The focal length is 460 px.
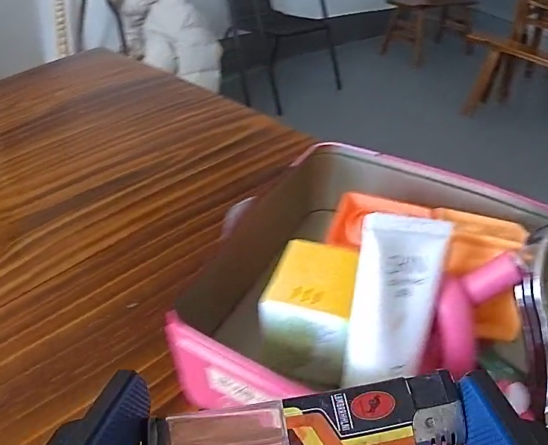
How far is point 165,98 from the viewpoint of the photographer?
0.521m

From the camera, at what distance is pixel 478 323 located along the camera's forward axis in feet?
0.705

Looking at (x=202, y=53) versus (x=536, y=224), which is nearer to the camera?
(x=536, y=224)

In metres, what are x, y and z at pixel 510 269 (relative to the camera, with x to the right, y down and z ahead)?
(0.103, 0.019, 0.181)

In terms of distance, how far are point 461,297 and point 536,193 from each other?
189.7 centimetres

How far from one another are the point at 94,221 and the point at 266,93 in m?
2.170

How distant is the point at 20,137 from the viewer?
45.4 centimetres

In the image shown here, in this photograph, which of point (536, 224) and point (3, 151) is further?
point (3, 151)

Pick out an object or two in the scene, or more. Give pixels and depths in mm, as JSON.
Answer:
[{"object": "pink tin", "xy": [220, 375], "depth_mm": 177}, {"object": "lighter", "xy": [306, 434], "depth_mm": 104}, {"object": "yellow box", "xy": [313, 307], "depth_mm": 189}]

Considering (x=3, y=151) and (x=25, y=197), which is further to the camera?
(x=3, y=151)

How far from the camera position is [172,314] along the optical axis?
7.14 inches

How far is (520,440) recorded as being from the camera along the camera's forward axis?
7.7 centimetres

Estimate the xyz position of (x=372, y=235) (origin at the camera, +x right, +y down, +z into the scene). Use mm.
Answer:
(35, 5, 163)

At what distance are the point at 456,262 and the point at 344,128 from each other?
197.9cm

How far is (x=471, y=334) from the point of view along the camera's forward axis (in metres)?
0.181

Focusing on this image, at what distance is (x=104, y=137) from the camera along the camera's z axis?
444 mm

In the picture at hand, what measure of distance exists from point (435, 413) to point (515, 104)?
2934 millimetres

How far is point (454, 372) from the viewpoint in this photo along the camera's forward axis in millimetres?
182
